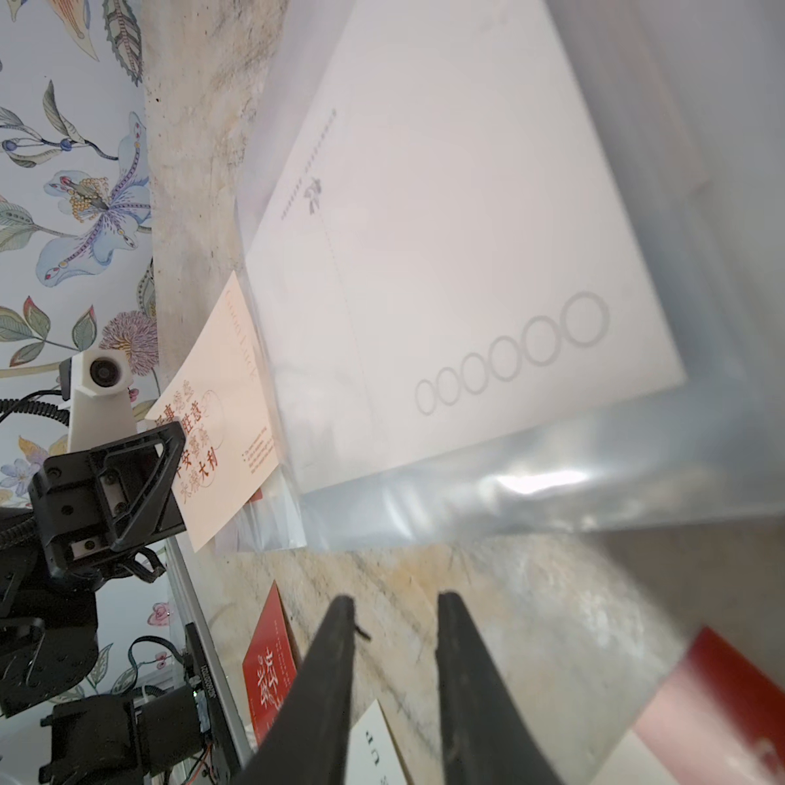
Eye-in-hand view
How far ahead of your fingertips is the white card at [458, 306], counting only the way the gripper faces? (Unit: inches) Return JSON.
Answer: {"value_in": 1.4}
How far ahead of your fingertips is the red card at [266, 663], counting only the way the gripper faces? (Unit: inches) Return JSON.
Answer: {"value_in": 4.9}
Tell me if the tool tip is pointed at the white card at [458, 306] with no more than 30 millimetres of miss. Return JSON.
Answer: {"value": false}
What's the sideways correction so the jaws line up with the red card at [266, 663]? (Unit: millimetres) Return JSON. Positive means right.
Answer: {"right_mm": -89}
